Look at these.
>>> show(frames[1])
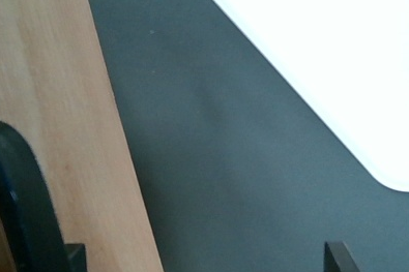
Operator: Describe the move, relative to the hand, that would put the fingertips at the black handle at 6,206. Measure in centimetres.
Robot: Relative to the jaws and in their own frame, the black handle at 6,206 is 4.7cm to the left, 3.6cm up and 4.9cm back.
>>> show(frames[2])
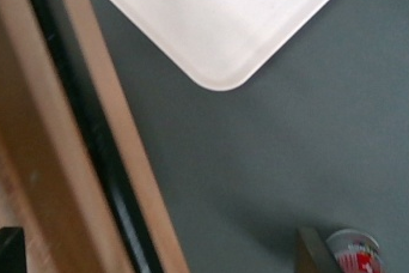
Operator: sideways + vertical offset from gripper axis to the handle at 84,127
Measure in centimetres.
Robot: To face the handle at 84,127 head-on, the hand should translate 2.4cm to the left and 3.6cm up.
